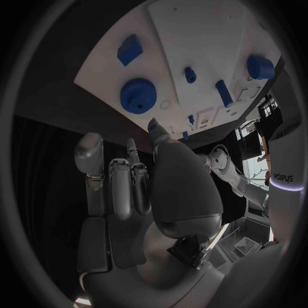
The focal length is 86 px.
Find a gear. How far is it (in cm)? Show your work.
Location: (138, 94)
Endpoints: (138, 78), (138, 114)
Size in the image = 114 - 78 = 36 px
Real size ≈ 5.1 cm
Distance from the camera = focal length * real size / size in the image = 86 * 5.1 / 36 = 12.2 cm
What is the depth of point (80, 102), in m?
0.12
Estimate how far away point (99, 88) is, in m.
0.10
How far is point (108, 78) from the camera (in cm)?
9.2
